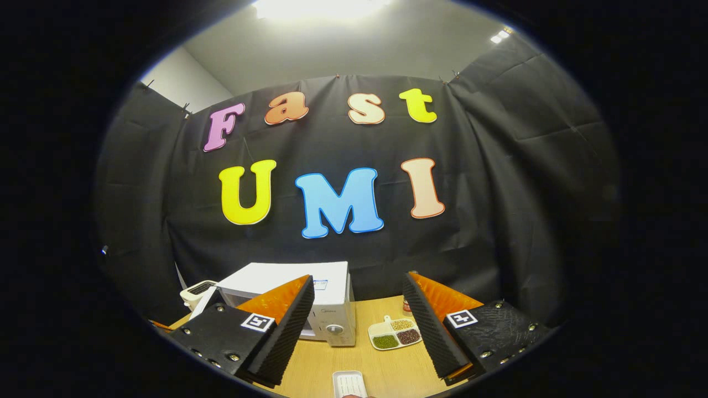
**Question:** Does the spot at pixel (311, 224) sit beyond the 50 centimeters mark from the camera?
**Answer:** Yes

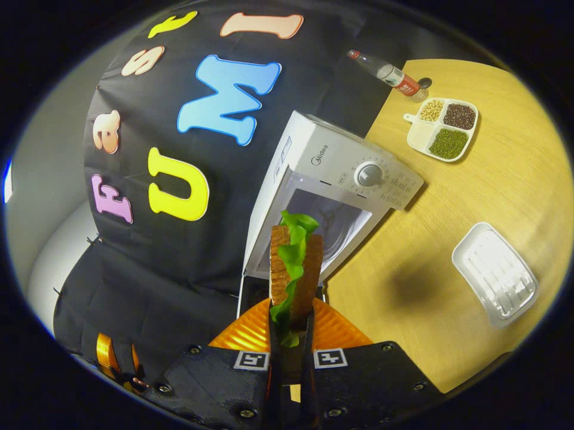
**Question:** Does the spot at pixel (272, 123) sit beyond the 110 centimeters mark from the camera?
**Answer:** No

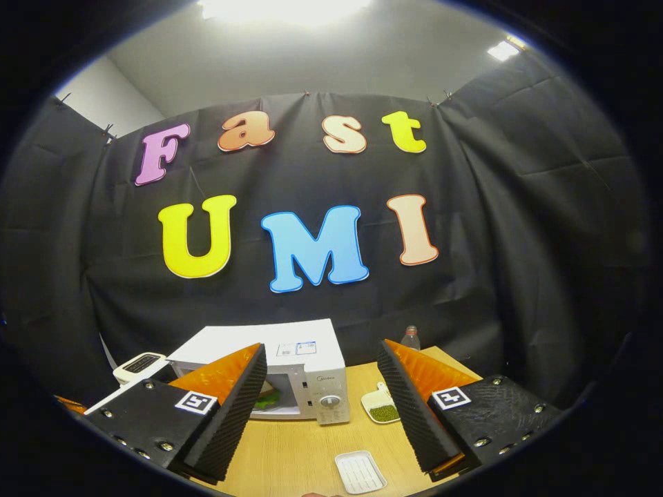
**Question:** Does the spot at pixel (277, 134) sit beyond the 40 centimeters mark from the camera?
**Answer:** Yes

